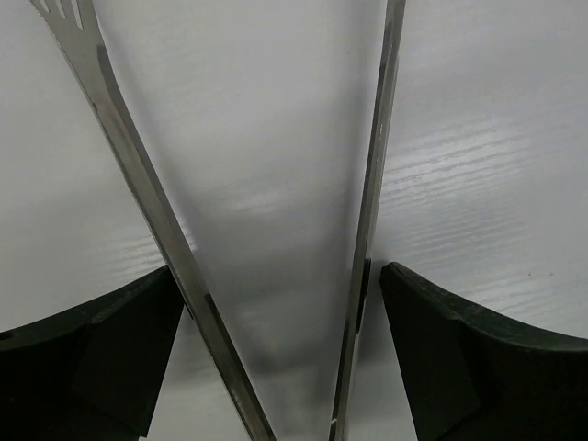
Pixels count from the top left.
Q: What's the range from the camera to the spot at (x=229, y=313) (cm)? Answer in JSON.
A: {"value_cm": 14.9}
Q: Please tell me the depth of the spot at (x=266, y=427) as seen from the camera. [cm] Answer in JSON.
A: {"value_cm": 15.4}
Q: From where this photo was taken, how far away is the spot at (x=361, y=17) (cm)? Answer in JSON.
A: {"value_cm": 13.6}
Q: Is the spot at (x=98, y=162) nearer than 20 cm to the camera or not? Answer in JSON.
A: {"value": true}
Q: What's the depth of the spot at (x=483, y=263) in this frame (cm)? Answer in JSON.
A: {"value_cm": 14.5}
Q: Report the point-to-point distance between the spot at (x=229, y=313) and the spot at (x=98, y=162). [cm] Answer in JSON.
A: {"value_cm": 8.1}
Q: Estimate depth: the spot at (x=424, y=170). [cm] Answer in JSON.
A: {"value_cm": 14.2}
